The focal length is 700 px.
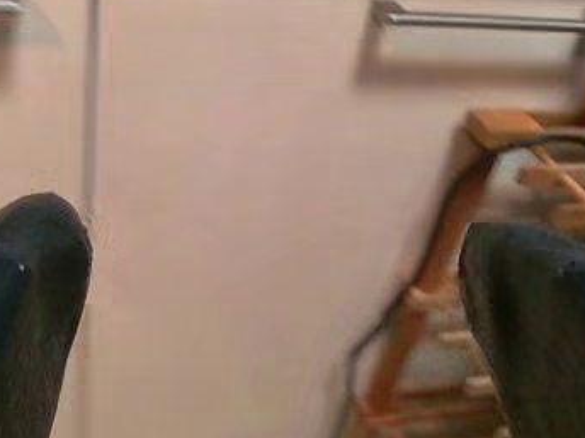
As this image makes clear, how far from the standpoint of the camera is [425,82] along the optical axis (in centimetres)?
49.2

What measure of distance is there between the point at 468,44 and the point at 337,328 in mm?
285

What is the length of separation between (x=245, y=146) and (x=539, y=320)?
408 mm

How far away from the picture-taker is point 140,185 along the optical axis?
478 mm

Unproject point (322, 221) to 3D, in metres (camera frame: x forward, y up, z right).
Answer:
(0.546, -0.001, 0.022)

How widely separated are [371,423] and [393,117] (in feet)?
1.236

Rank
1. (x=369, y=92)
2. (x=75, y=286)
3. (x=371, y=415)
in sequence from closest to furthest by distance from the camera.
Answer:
(x=75, y=286)
(x=369, y=92)
(x=371, y=415)

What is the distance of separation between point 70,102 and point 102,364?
27.3 cm

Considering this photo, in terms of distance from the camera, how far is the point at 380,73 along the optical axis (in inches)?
18.73

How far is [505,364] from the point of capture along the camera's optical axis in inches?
3.71

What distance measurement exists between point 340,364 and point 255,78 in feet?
1.120

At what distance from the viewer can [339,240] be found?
1.853ft

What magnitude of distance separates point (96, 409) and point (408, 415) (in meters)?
0.322

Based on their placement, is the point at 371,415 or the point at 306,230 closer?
the point at 306,230

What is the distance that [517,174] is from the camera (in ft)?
1.749

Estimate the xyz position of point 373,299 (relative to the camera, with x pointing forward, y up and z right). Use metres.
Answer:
(0.628, -0.070, 0.070)

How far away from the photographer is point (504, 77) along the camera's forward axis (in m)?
0.505

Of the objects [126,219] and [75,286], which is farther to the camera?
[126,219]

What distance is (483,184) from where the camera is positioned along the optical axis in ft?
1.865

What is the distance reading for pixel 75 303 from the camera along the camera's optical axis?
9.3 cm

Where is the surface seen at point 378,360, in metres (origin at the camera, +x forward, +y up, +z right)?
(0.709, -0.139, 0.083)

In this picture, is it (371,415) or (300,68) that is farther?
(371,415)

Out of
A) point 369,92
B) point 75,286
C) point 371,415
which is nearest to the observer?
point 75,286
